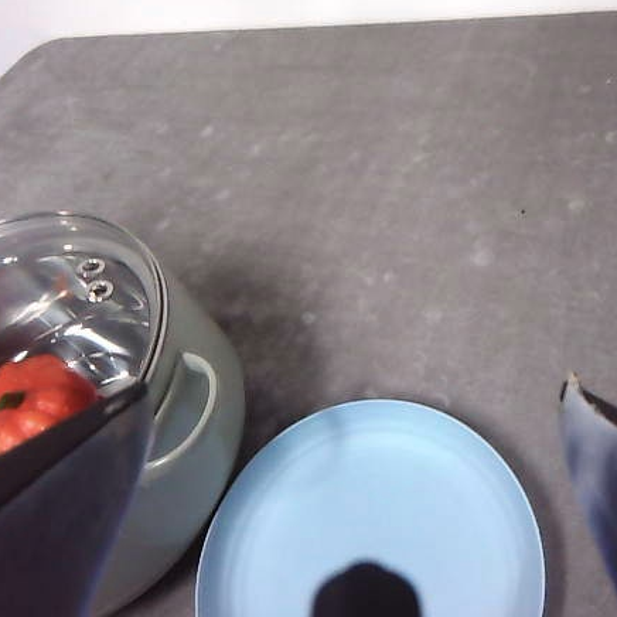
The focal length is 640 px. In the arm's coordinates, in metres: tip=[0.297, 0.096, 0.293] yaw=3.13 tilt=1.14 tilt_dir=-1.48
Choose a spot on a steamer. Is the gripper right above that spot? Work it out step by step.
Steamer: pixel (183, 426)
Where the gripper would land: below the image
Gap right in the image ≈ -0.132 m
Gap up in the image ≈ 0.106 m
Image right, in the arm's axes = (cos(yaw), sin(yaw)) = (cos(3.13), sin(3.13)) = (-1.000, 0.012)
Image up, in the arm's axes = (-sin(yaw), cos(yaw)) = (-0.012, -1.000)
Move = gap right * image right + gap up * image up = -0.132 * (-1.000, 0.012) + 0.106 * (-0.012, -1.000) = (0.131, -0.108) m
Target = tip + move = (0.297, 0.096) + (0.131, -0.108) = (0.428, -0.012) m
Distance to move = sqrt(0.131^2 + (-0.108)^2) = 0.170 m
Lined up (within 0.02 m)? 0.170 >= 0.02, so no
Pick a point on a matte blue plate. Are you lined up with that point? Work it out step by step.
Matte blue plate: pixel (374, 518)
Where the gripper would land: below the image
Gap right in the image ≈ -0.044 m
Gap up in the image ≈ 0.087 m
Image right, in the arm's axes = (cos(yaw), sin(yaw)) = (cos(3.13), sin(3.13)) = (-1.000, 0.012)
Image up, in the arm's axes = (-sin(yaw), cos(yaw)) = (-0.012, -1.000)
Move = gap right * image right + gap up * image up = -0.044 * (-1.000, 0.012) + 0.087 * (-0.012, -1.000) = (0.043, -0.088) m
Target = tip + move = (0.297, 0.096) + (0.043, -0.088) = (0.340, 0.008) m
Distance to move = sqrt(0.043^2 + (-0.088)^2) = 0.098 m
Lined up (within 0.02 m)? 0.098 >= 0.02, so no
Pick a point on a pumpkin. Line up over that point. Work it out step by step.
Pumpkin: pixel (24, 406)
Where the gripper would land: below the image
Gap right in the image ≈ -0.238 m
Gap up in the image ≈ 0.131 m
Image right, in the arm's axes = (cos(yaw), sin(yaw)) = (cos(3.13), sin(3.13)) = (-1.000, 0.012)
Image up, in the arm's axes = (-sin(yaw), cos(yaw)) = (-0.012, -1.000)
Move = gap right * image right + gap up * image up = -0.238 * (-1.000, 0.012) + 0.131 * (-0.012, -1.000) = (0.236, -0.134) m
Target = tip + move = (0.297, 0.096) + (0.236, -0.134) = (0.533, -0.038) m
Distance to move = sqrt(0.236^2 + (-0.134)^2) = 0.271 m
Lined up before moving (within 0.02 m)? 0.271 >= 0.02, so no
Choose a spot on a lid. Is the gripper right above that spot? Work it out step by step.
Lid: pixel (27, 293)
Where the gripper would land: below the image
Gap right in the image ≈ -0.273 m
Gap up in the image ≈ 0.226 m
Image right, in the arm's axes = (cos(yaw), sin(yaw)) = (cos(3.13), sin(3.13)) = (-1.000, 0.012)
Image up, in the arm's axes = (-sin(yaw), cos(yaw)) = (-0.012, -1.000)
Move = gap right * image right + gap up * image up = -0.273 * (-1.000, 0.012) + 0.226 * (-0.012, -1.000) = (0.270, -0.229) m
Target = tip + move = (0.297, 0.096) + (0.270, -0.229) = (0.567, -0.133) m
Distance to move = sqrt(0.270^2 + (-0.229)^2) = 0.354 m
Lined up (within 0.02 m)? 0.354 >= 0.02, so no
